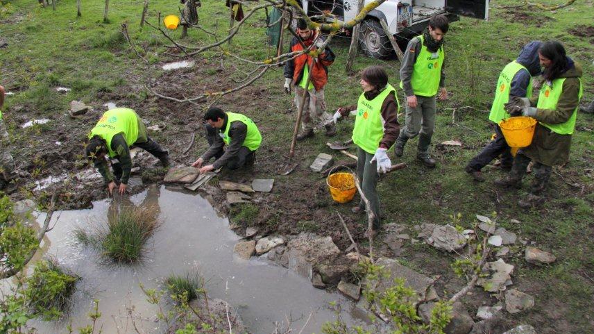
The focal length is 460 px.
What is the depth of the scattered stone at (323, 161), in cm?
579.3
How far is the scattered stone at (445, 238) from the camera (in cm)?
445.3
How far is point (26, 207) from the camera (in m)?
5.590
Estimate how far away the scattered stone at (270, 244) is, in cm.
479.7
